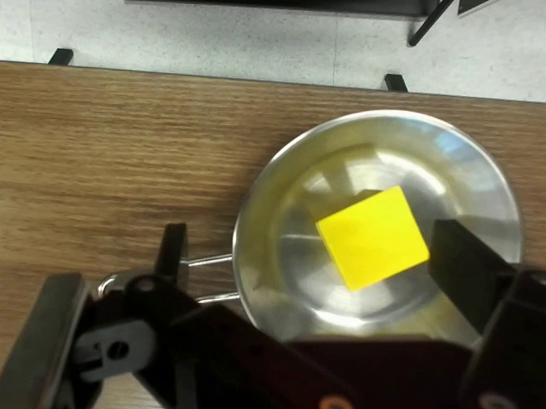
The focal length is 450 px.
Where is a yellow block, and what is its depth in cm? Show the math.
Pixel: (372, 237)
Endpoints: (332, 259), (415, 220)
Span in the image = sqrt((415 - 332)^2 + (259 - 220)^2) = 92 px
Actual span ≈ 4.2 cm
Depth = focal length * actual span / span in the image = 450 * 4.2 / 92 = 20.5 cm
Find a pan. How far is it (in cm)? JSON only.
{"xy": [475, 174], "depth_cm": 22.0}
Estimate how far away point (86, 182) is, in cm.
23.3
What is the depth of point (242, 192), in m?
0.23
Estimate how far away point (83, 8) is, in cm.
88.2
